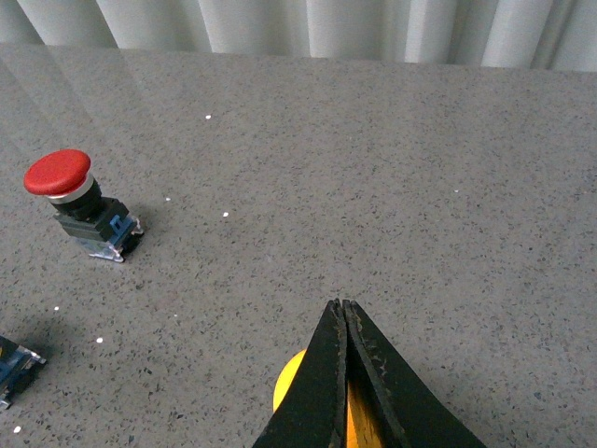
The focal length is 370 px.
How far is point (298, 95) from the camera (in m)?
0.382
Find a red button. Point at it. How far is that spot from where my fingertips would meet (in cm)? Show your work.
Where the fingertips would meet: pixel (328, 311), depth ≈ 10.0 cm
Red button: pixel (59, 173), depth ≈ 21.3 cm
Forward = object depth − fingertip depth = 21.3 − 10.0 = 11.3 cm
Right of the fingertips ≈ -14.7 cm
Down from the fingertips ≈ -5.4 cm
Total distance = √(forward² + right² + down²) = √(11.3² + (-14.7)² + (-5.4)²) = 19.3 cm
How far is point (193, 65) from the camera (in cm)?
45.2
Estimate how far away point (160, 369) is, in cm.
21.2
